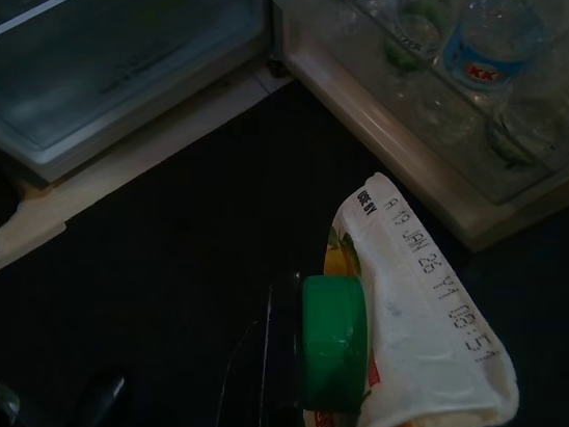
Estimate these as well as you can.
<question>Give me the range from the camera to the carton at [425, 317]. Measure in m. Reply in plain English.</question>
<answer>Looking through the camera, the carton at [425, 317] is about 0.073 metres away.</answer>
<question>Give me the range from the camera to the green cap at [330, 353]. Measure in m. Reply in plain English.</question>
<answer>Looking through the camera, the green cap at [330, 353] is about 0.078 metres away.</answer>
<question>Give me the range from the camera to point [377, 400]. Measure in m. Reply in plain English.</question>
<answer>Looking through the camera, point [377, 400] is about 0.070 metres away.</answer>
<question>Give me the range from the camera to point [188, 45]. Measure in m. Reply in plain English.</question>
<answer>Looking through the camera, point [188, 45] is about 0.721 metres away.</answer>
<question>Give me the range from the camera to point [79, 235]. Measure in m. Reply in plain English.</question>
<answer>Looking through the camera, point [79, 235] is about 0.740 metres away.</answer>
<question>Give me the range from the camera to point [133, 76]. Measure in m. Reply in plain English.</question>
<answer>Looking through the camera, point [133, 76] is about 0.694 metres away.</answer>
